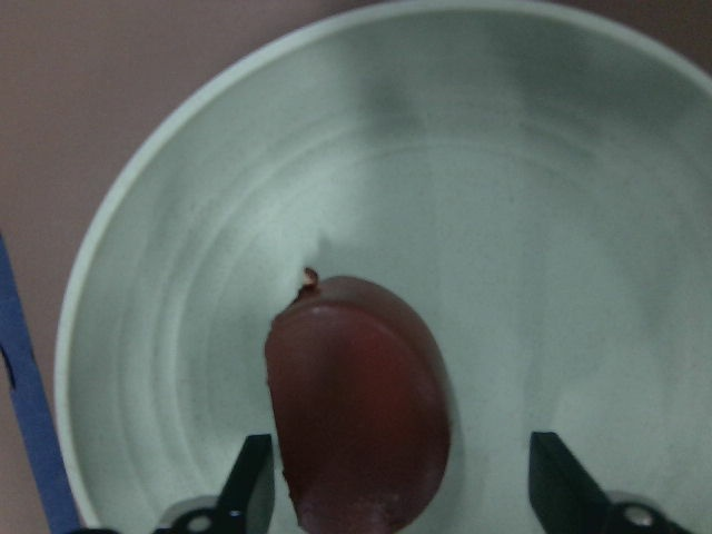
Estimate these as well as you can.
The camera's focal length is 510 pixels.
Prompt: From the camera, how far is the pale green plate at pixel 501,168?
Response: About 13.9cm.

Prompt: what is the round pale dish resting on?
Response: a brownish surface

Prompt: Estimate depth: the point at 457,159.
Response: About 13.8cm.

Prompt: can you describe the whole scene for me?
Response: a pale, slightly greenish round dish sits on a brownish surface, with a glossy dark reddish-brown object that has a small stub at one end lying in it. the two black gripper fingers show at the bottom of the view. there's also a blue strip along the left edge.

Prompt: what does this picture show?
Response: a close view from a gripper of a shiny dark reddish-brown object lying in a pale round dish.

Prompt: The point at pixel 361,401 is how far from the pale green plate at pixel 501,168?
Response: About 7.2cm.

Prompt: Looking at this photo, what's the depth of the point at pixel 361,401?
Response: About 11.3cm.

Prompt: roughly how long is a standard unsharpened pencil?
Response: about 19 cm

